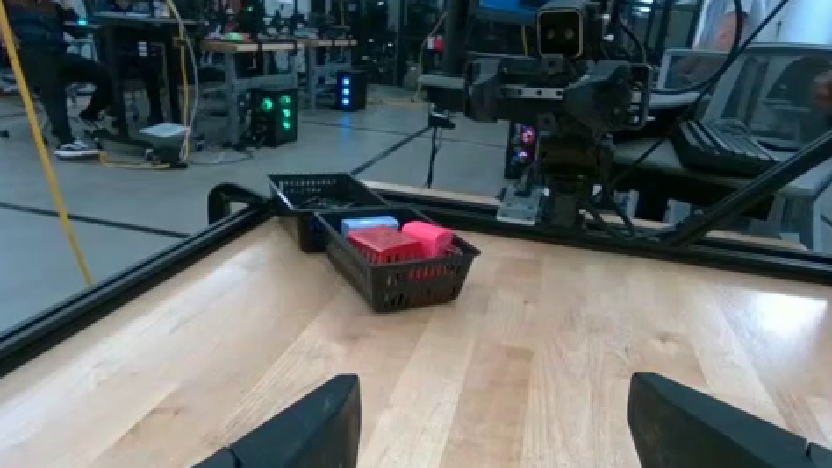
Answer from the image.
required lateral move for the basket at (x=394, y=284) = Left.
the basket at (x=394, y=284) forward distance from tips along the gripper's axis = 37.6cm.
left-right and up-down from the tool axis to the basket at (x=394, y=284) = 5.2cm to the left and 10.9cm down.
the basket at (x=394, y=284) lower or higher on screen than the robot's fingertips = Higher.
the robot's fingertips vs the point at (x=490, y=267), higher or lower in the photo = Lower.
